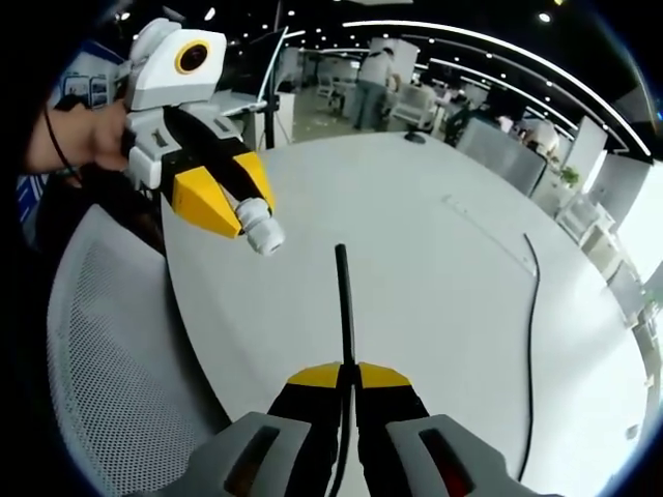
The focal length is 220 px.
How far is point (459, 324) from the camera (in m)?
0.270
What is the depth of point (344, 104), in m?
3.520
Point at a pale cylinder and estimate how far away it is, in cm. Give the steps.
Pixel: (259, 227)
Edges: (245, 234), (273, 217)
Size in pixels = √((273 - 245)² + (234 - 217)²) = 33 px
Actual size ≈ 1.8 cm
Depth = focal length × actual size / size in pixels = 220 × 1.8 / 33 = 12.0 cm
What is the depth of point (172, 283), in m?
0.255
